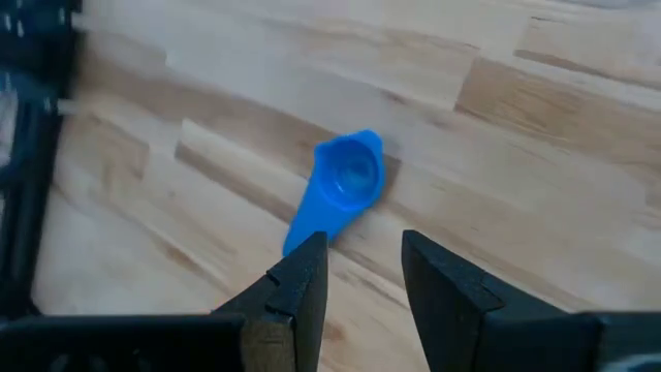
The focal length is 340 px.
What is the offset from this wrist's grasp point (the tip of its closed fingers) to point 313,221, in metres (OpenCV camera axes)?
(-0.029, 0.008, 0.149)

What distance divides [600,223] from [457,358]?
18.2 centimetres

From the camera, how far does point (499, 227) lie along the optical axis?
0.219m

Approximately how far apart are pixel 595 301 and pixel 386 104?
7.16 inches

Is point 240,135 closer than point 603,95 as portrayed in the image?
No

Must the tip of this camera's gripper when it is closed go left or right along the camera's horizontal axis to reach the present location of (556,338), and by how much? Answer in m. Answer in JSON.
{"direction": "right", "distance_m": 0.017}

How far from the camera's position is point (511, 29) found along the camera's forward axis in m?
0.211

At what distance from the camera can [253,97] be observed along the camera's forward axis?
0.994ft

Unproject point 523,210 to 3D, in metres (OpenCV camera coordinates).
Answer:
(0.118, 0.015, 0.213)

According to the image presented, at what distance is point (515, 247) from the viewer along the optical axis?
21.6 cm

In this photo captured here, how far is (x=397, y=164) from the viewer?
0.813 feet

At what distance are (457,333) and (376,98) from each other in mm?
208

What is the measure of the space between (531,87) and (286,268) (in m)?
0.203

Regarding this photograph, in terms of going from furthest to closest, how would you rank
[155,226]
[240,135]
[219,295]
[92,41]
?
[92,41]
[155,226]
[219,295]
[240,135]

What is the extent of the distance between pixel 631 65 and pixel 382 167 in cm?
15.1

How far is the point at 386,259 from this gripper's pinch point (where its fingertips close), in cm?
15.2

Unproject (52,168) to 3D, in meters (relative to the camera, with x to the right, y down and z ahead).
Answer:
(-0.396, -0.025, 0.461)

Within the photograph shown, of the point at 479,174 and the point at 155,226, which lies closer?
the point at 479,174

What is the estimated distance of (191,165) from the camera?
0.341 meters

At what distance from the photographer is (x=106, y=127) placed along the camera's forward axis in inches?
15.87

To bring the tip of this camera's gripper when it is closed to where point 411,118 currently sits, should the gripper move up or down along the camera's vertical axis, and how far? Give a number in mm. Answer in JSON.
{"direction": "up", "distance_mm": 68}

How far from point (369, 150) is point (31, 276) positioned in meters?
0.572

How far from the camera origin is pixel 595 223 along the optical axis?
19.7cm

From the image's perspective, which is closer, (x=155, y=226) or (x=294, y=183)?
(x=294, y=183)

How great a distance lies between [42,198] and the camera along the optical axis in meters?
0.469

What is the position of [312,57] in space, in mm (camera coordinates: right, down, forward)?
(-21, -106, 275)

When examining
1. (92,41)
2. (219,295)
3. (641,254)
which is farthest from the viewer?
(92,41)
